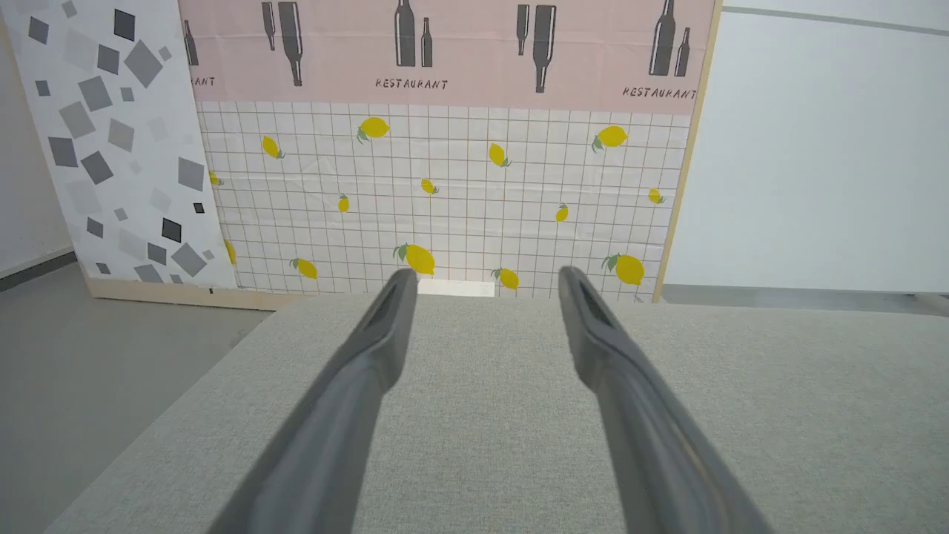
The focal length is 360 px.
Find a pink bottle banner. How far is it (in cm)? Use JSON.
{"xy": [460, 45], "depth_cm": 81.0}
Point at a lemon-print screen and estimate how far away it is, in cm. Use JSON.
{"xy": [445, 193], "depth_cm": 93.9}
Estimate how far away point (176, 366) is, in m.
0.880
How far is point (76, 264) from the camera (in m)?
1.331
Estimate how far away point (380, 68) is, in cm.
83.3
